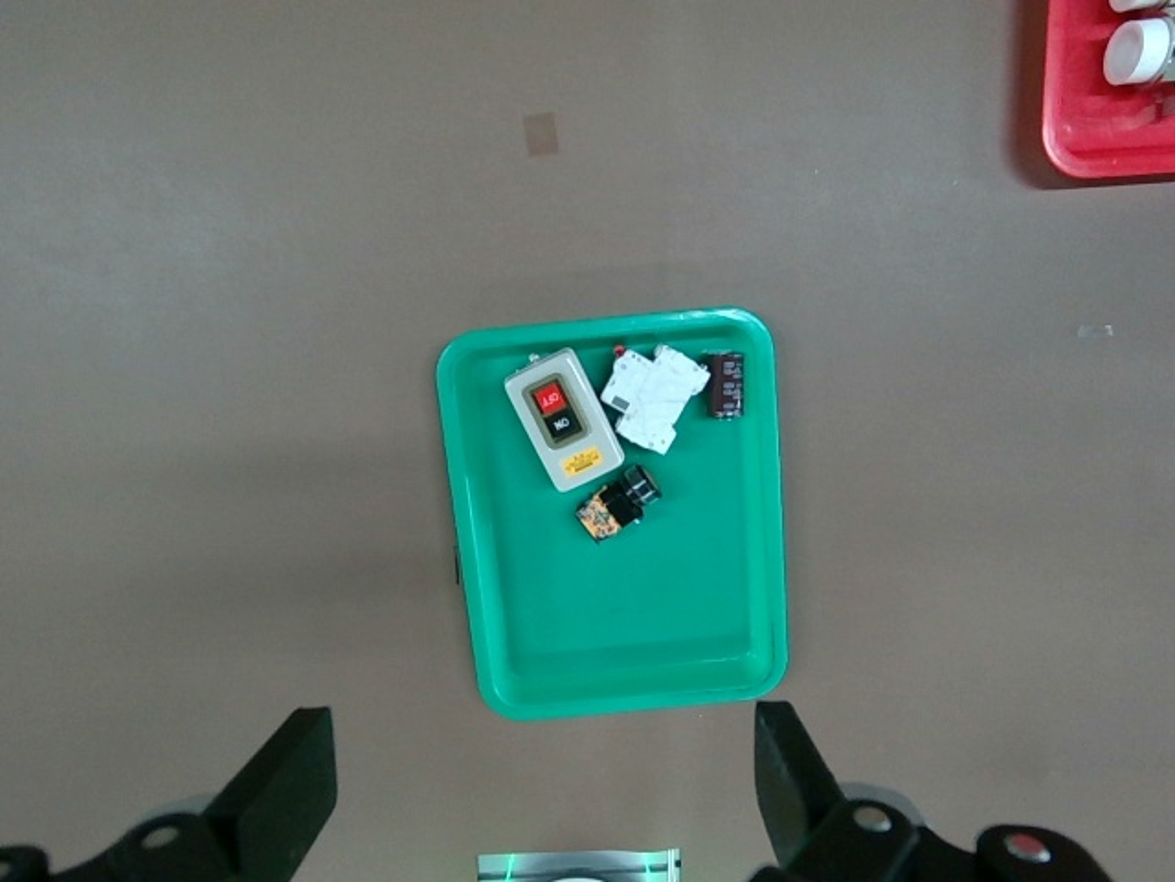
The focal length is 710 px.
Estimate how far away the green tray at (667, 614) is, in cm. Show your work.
Physical span ≈ 33.1 cm
Opposite edges: (600, 318), (637, 708)
Span in pixels = √((637 - 600)² + (708 - 318)²) = 392 px
Depth = focal length · physical span / span in pixels = 710 · 33.1 / 392 = 60.0 cm
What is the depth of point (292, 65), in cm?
53.3
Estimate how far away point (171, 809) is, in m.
0.656
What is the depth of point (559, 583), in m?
0.614
